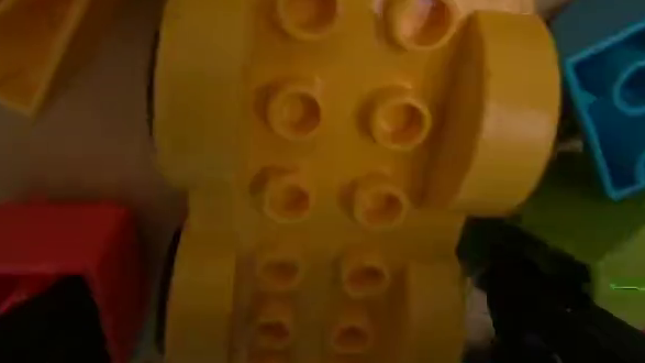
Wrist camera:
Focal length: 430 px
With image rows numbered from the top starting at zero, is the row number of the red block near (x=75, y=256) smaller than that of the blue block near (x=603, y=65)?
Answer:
No.
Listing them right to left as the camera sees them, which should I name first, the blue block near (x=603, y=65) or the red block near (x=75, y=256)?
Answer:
The blue block.
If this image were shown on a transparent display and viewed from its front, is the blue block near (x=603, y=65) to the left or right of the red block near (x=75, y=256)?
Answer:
Right.
